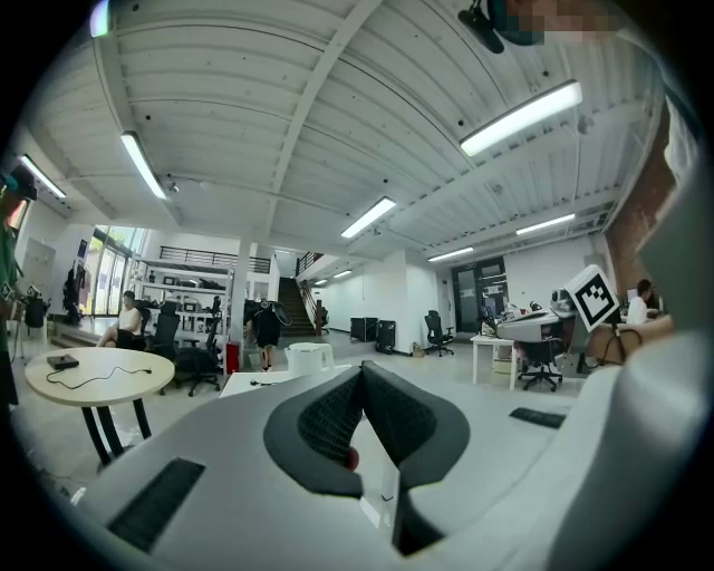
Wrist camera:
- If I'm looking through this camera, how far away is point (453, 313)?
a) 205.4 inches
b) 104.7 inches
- a
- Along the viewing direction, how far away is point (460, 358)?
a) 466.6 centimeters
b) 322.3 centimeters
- b
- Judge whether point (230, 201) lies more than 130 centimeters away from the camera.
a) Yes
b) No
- a
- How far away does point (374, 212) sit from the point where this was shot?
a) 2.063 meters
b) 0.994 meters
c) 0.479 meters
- a
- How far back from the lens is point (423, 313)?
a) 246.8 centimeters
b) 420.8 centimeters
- b
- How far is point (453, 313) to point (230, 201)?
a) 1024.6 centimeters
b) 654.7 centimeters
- b
